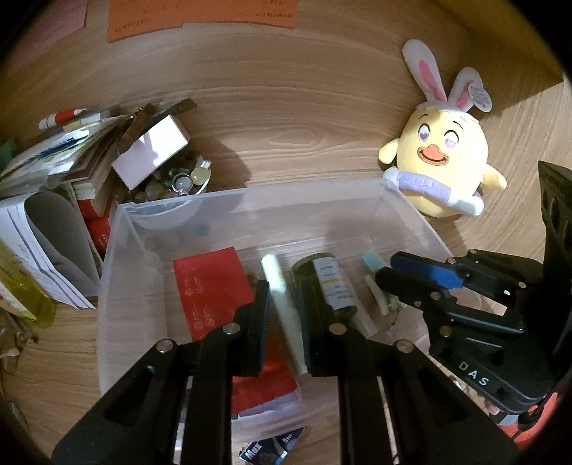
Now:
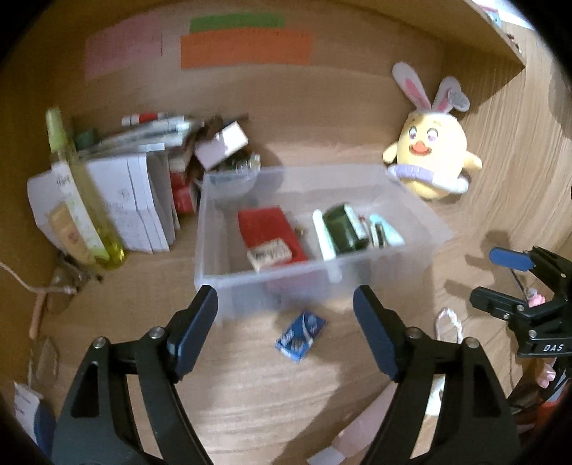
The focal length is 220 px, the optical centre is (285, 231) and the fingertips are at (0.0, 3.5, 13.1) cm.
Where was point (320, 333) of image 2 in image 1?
[296, 441]
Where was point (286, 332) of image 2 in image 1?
[251, 446]
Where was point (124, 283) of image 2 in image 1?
[59, 348]
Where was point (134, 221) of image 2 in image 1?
[45, 278]
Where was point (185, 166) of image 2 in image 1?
[96, 192]
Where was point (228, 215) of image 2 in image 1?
[164, 256]
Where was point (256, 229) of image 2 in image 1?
[196, 289]
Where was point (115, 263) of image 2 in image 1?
[47, 321]
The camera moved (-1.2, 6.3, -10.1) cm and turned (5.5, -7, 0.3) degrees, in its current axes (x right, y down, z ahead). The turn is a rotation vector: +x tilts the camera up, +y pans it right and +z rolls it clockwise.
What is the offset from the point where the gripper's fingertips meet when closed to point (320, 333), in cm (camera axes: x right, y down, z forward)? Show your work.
Match in image 1: (296, 441)
Lens distortion: too large to triangulate
Depth ≈ 19.0 cm
Right of the camera ≈ 3.3 cm
Down from the camera ≈ 9.6 cm
Offset = (right, down, depth) - fingertips = (3.3, 9.6, 19.0) - (0.0, 3.5, 13.1) = (3.3, 6.1, 5.9) cm
Between the fingers? no
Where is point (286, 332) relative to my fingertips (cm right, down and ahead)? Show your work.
Match in image 1: (251, 446)
Lens distortion: too large to triangulate
Depth ≈ 18.3 cm
Right of the camera ≈ 0.1 cm
Down from the camera ≈ 9.1 cm
Offset = (right, down, depth) - fingertips = (0.1, 9.1, 18.3) - (0.0, 3.5, 13.1) = (0.1, 5.6, 5.2) cm
Between the fingers? no
